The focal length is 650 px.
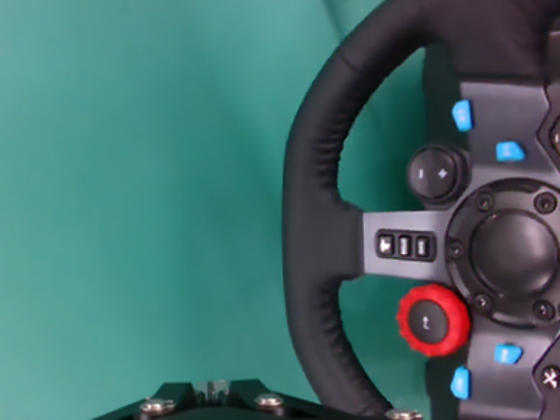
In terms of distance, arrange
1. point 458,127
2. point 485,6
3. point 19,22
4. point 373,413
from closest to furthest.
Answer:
1. point 485,6
2. point 458,127
3. point 373,413
4. point 19,22

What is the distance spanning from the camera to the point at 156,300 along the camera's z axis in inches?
18.44

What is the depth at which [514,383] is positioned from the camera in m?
0.317

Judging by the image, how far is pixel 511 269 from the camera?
31.5cm

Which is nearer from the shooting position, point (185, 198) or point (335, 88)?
point (335, 88)

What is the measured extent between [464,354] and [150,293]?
0.227m

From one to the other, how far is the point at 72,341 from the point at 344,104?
26.4 cm

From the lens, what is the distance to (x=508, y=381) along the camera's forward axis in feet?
1.047

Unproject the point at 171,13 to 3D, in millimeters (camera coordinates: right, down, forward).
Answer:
(-77, -138, 458)

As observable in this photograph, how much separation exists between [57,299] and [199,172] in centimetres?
14.0

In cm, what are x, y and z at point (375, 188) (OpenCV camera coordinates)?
(6.8, -1.5, 47.5)

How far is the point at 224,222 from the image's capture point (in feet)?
1.540

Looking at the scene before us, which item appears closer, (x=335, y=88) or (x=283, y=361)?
(x=335, y=88)

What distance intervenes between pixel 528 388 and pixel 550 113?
126 mm

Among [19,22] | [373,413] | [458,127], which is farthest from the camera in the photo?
[19,22]

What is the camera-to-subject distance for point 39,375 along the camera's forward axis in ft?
1.523

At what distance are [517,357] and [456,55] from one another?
0.143 metres

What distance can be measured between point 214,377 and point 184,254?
9.4cm

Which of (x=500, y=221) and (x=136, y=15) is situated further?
(x=136, y=15)

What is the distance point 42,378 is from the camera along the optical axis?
46.5 cm

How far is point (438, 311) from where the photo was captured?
0.335 m

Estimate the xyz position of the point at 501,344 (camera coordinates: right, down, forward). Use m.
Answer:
(0.105, 0.064, 0.322)

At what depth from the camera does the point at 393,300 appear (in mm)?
479
